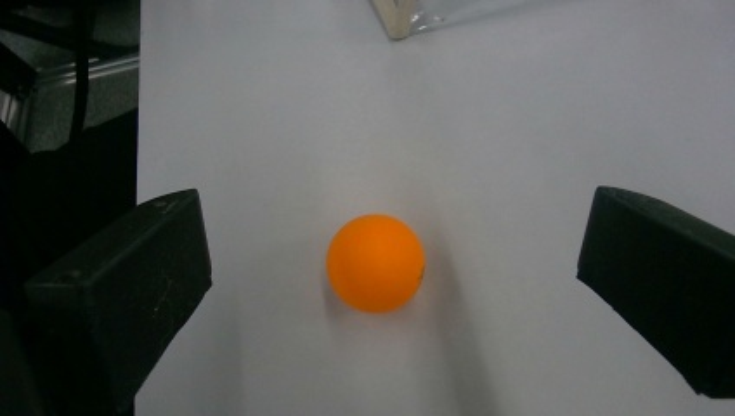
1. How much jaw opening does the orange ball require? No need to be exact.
0.04 m
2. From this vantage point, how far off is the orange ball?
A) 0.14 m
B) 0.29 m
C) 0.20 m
A) 0.14 m
